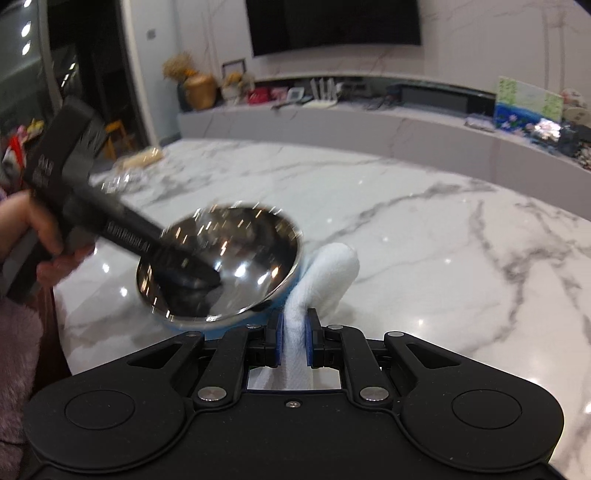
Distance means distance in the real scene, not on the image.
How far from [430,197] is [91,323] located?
47.0 cm

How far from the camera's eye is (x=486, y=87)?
998 mm

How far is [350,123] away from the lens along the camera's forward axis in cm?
140.0

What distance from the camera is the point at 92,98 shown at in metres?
2.287

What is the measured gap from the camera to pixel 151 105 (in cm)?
219.0

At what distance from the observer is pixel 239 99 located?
199.5 centimetres

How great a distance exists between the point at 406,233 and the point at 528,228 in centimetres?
19.8

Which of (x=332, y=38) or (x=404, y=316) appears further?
(x=332, y=38)

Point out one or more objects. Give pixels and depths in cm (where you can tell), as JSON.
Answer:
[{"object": "bowl", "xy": [222, 266]}, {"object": "soft white cloth", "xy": [325, 273], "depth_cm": 14.8}]

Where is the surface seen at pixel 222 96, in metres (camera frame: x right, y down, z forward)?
(-0.614, -1.319, 2.072)

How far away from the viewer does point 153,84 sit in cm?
208.4

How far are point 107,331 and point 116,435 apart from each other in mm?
258

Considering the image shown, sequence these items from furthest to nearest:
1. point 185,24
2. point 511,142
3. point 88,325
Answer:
point 185,24
point 511,142
point 88,325

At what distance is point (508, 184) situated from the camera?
3.314 ft

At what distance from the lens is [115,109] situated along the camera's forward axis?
2407 millimetres

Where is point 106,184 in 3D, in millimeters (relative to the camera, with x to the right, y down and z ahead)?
(-453, -158, 543)

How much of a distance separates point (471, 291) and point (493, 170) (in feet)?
3.945

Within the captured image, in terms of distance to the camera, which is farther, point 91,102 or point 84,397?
point 91,102
